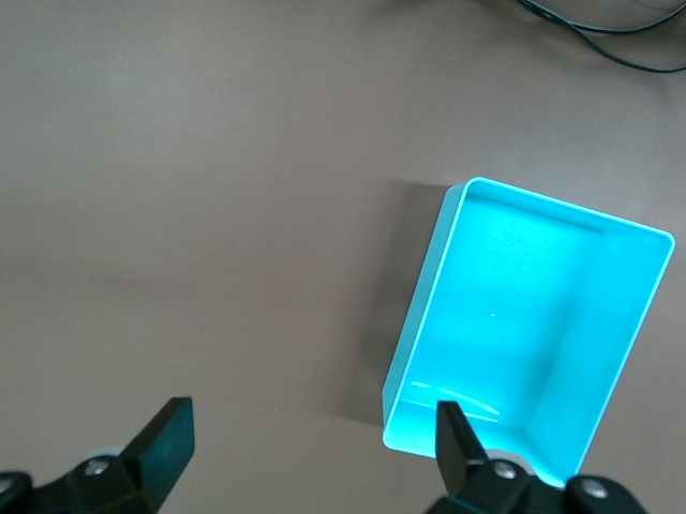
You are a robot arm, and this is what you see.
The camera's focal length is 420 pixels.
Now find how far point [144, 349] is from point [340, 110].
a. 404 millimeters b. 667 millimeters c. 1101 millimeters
a
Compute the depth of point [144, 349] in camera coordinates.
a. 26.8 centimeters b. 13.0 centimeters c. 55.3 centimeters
c
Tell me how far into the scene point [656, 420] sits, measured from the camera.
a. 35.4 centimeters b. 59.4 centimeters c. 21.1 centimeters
b
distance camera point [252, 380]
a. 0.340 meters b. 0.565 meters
b
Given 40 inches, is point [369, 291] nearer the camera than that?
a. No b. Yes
b
